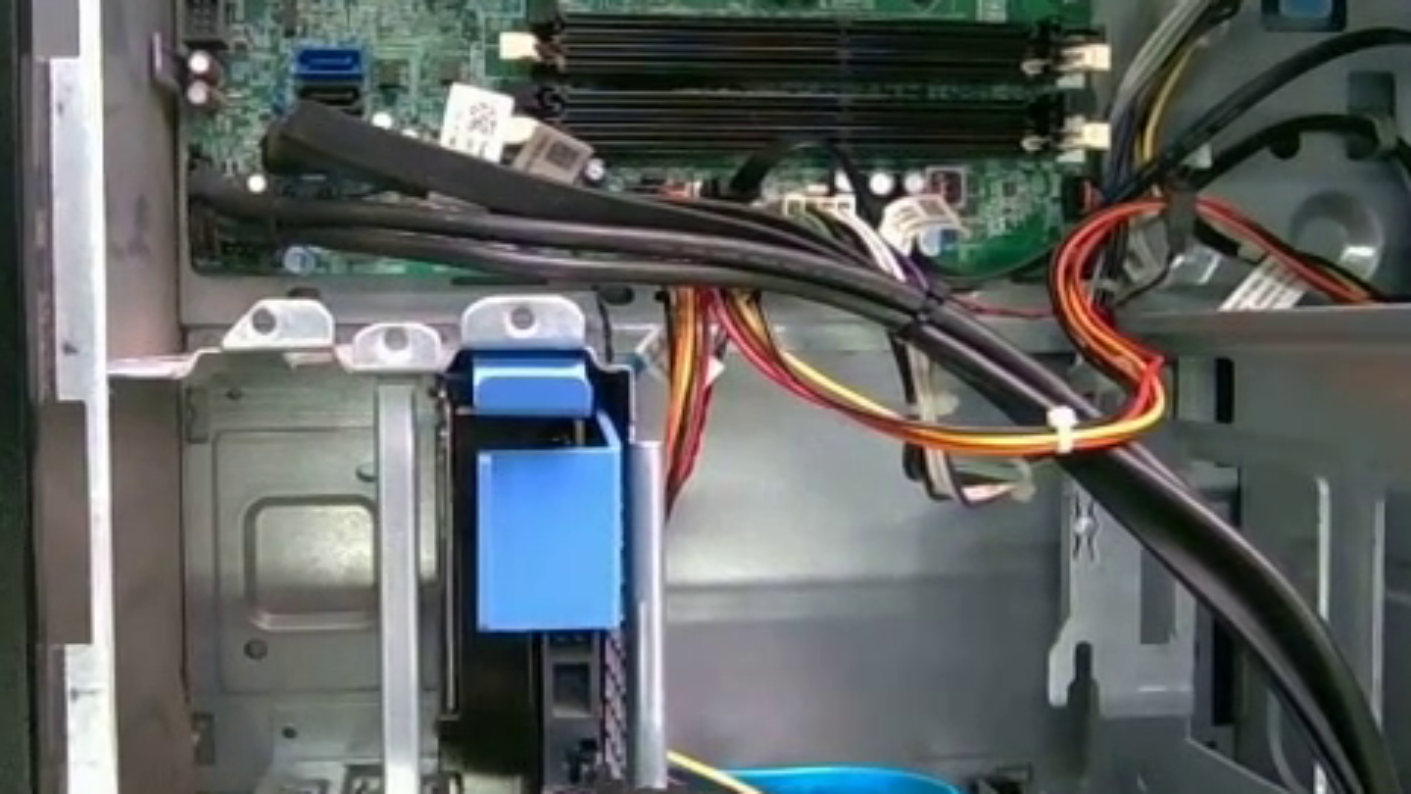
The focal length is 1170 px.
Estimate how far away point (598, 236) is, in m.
0.239
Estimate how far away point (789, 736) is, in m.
0.336
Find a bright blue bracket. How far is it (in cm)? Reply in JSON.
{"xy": [554, 507], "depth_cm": 16.8}
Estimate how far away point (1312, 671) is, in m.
0.213
